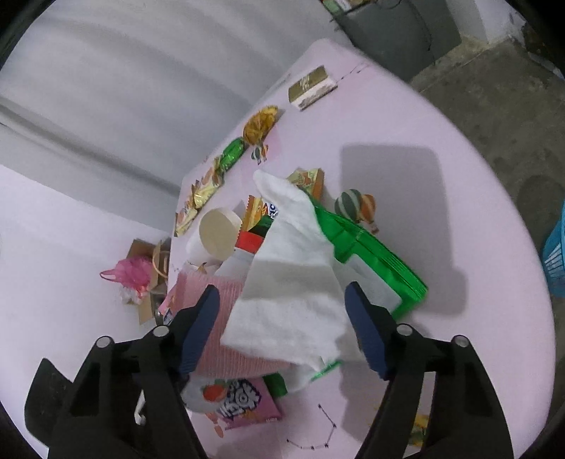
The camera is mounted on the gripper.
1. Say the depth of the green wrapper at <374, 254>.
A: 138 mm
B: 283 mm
A
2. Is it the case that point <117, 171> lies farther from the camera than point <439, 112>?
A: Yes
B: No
A
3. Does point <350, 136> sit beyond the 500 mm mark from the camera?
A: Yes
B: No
B
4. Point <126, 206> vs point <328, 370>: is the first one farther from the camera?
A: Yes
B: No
A
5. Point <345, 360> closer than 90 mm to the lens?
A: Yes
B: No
B
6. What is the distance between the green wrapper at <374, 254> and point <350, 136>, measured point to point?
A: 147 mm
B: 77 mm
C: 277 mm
A
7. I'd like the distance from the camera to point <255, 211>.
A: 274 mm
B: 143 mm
A
